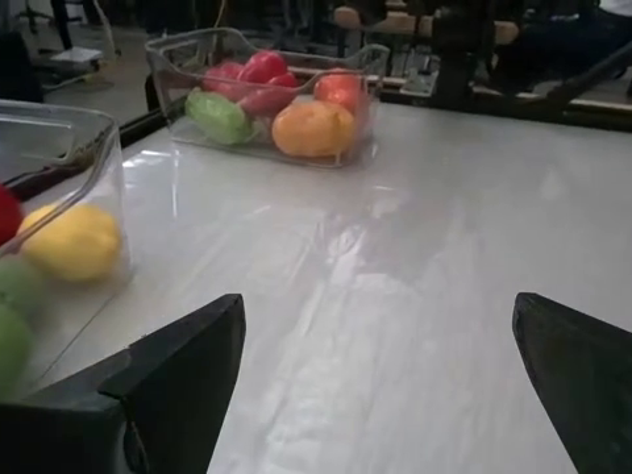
Operator: depth of the surface at <468, 352>
Give it in cm. Answer in JSON.
Robot: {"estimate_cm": 26}
Operator: Please tell me the depth of the surface at <291, 389> as seen from the camera. Give it in cm. Answer in JSON.
Robot: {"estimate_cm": 24}
Operator: How far is the surface at <344, 149> from me, looking through this camera in cm? Answer in JSON.
Robot: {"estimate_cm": 47}
Operator: What depth does the camera see the surface at <270, 332> at in cm? Answer in JSON.
Robot: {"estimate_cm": 27}
Operator: whats closer to the camera the surface at <9, 66> or the surface at <267, 302>
Answer in JSON.
Robot: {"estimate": "surface at <267, 302>"}
